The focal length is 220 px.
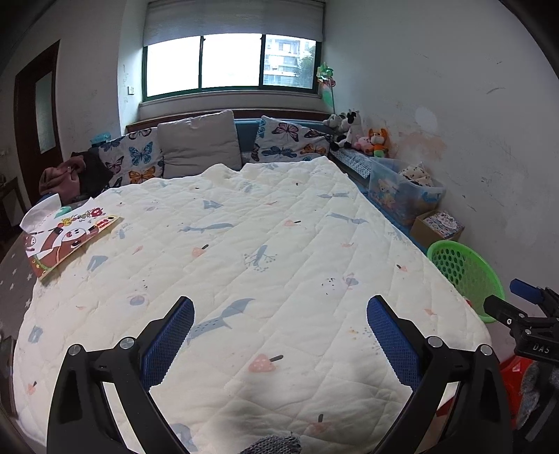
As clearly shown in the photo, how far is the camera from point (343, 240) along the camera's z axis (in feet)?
1.230

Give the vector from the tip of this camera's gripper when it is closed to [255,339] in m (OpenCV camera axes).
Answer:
(-0.025, 0.079, 0.090)

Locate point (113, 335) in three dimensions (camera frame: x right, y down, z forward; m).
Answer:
(-0.209, 0.125, 0.191)

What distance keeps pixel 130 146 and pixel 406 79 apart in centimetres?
202.0

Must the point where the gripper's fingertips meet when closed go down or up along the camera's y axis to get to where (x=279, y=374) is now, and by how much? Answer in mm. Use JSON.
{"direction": "down", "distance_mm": 105}

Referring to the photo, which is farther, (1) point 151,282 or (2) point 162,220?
(2) point 162,220

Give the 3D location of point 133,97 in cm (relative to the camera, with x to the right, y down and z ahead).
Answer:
(-146.5, -142.2, 145.3)

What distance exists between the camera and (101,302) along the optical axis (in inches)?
8.91

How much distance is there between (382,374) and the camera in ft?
0.596

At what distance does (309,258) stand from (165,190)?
1.395 feet

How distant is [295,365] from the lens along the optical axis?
0.644 feet

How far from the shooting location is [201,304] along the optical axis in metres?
0.252

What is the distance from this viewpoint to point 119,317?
0.215m

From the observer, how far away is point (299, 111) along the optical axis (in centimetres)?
184.4

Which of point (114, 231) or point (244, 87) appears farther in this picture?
point (244, 87)

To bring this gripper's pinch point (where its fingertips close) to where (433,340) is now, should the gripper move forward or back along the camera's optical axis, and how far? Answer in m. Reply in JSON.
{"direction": "back", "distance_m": 0.068}

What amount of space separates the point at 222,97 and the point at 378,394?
246.7 cm

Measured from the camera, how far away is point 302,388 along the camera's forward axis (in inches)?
6.90

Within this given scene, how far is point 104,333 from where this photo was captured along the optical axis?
0.623 ft

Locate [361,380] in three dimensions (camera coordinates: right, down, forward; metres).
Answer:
(0.088, 0.152, 0.179)

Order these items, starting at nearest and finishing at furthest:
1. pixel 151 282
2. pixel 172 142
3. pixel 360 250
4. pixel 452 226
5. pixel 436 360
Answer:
pixel 436 360 → pixel 151 282 → pixel 360 250 → pixel 452 226 → pixel 172 142

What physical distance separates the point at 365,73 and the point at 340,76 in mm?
448

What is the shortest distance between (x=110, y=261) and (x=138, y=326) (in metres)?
0.164

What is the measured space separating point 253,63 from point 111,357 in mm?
2691

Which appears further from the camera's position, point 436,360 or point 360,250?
point 360,250

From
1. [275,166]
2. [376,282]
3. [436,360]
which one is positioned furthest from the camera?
[275,166]

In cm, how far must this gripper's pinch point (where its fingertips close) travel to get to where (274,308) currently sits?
13.6
